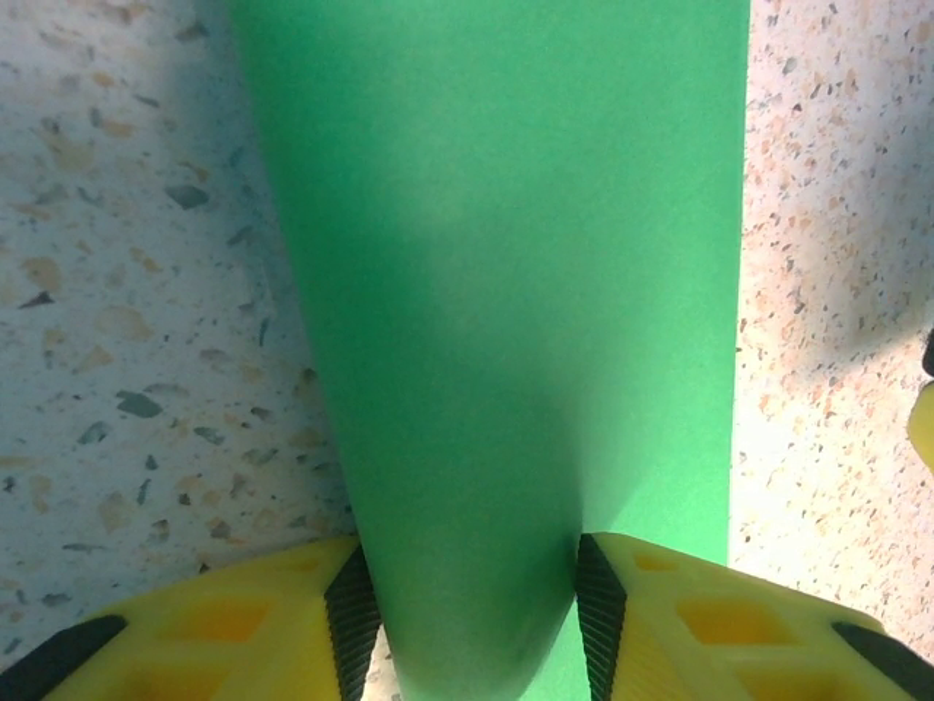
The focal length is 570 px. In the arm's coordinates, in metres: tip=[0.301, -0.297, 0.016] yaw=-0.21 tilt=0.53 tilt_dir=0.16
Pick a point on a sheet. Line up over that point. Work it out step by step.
Sheet: pixel (496, 292)
Spot straight below the gripper: (474, 558)
Error right in the image ≈ 0.001 m
Error up in the image ≈ 0.045 m
Image right, in the arm's axes = (cos(yaw), sin(yaw)) = (cos(-0.21), sin(-0.21)) = (0.978, -0.208)
Image up, in the arm's axes = (-sin(yaw), cos(yaw)) = (0.208, 0.978)
Move = error right × image right + error up × image up = 0.001 × (0.978, -0.208) + 0.045 × (0.208, 0.978) = (0.010, 0.044) m
New position = tip + move = (0.301, -0.297) + (0.010, 0.044) = (0.311, -0.253) m
Distance to move = √(0.010² + 0.044²) = 0.045 m
Already lined up (within 0.02 m)? 0.045 ≥ 0.02, so no
